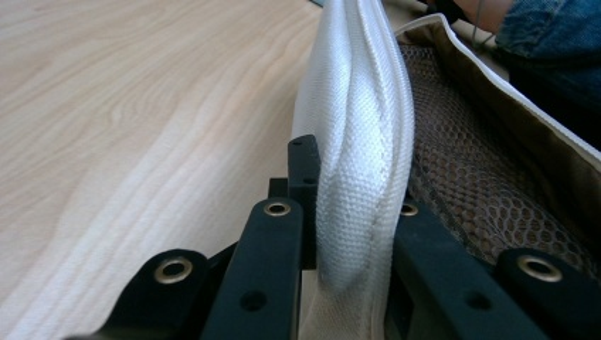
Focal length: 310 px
### closer one? the surface at (458, 288) / the surface at (336, 261)
That would be the surface at (458, 288).

### closer one? the surface at (125, 218) / the surface at (227, 187)
That would be the surface at (125, 218).

### closer one? the surface at (356, 191) / the surface at (55, 269)
That would be the surface at (356, 191).

### Estimate the camera's range to the surface at (20, 224).
15.7 cm.

